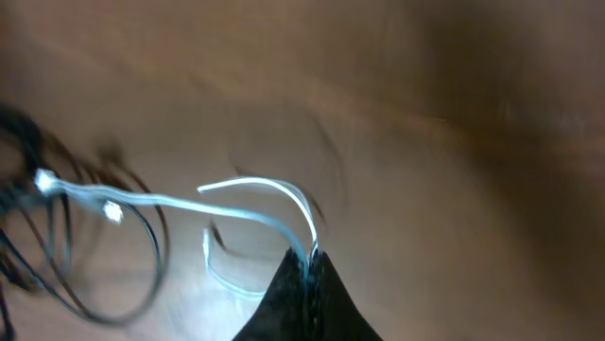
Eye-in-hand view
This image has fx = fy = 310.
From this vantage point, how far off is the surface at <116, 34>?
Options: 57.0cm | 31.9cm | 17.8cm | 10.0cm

31.9cm

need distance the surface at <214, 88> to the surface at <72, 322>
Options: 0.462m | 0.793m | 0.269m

0.269m

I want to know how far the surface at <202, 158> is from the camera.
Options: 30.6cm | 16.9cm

30.6cm

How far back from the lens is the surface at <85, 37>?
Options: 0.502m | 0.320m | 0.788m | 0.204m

0.320m

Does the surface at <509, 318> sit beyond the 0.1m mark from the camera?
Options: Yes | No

Yes

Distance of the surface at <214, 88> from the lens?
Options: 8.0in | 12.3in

12.3in

